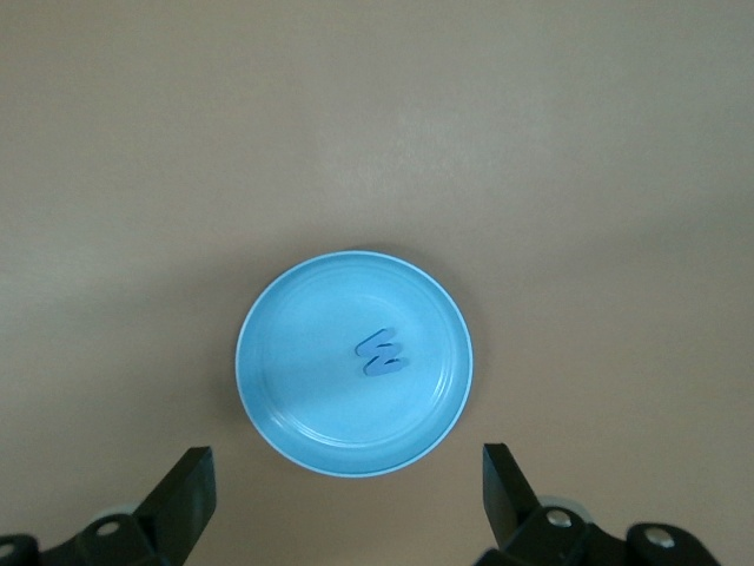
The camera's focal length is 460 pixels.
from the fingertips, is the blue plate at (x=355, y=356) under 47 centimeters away yes
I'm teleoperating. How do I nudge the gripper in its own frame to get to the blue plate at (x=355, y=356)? left 0.8 centimeters; down 2.9 centimeters; forward 23.1 centimeters
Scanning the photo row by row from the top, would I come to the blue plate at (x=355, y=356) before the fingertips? yes
